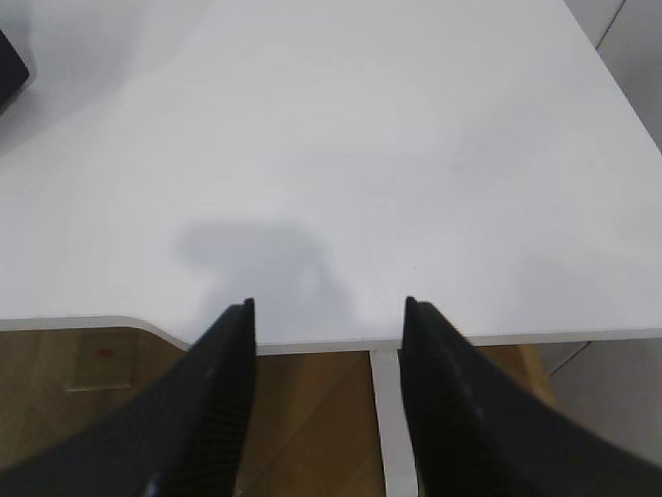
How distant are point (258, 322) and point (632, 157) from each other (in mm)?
360

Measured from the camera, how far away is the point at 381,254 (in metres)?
0.369

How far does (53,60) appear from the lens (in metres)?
0.458

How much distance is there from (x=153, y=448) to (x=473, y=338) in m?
0.300

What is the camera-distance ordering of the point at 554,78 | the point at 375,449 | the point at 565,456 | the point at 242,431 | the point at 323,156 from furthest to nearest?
the point at 375,449, the point at 554,78, the point at 323,156, the point at 242,431, the point at 565,456

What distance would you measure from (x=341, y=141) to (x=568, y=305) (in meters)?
0.216

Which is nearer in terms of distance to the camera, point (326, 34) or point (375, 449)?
point (326, 34)

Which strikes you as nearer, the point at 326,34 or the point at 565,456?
the point at 565,456

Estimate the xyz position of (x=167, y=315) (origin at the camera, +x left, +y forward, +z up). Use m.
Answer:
(0.107, 0.327, -0.055)

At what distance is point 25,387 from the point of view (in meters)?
1.021

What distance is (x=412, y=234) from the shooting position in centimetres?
38.2

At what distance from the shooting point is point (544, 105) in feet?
1.596

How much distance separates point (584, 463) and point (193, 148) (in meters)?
0.390

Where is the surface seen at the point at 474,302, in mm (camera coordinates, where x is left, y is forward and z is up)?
(-97, 352, -51)

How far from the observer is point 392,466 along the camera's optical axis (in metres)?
1.021

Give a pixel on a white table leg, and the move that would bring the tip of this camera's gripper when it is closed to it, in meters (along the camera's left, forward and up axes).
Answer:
(393, 425), offset (-0.127, 0.946, -0.383)

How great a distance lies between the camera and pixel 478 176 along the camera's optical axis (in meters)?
0.423

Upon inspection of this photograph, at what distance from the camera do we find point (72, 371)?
3.419 ft
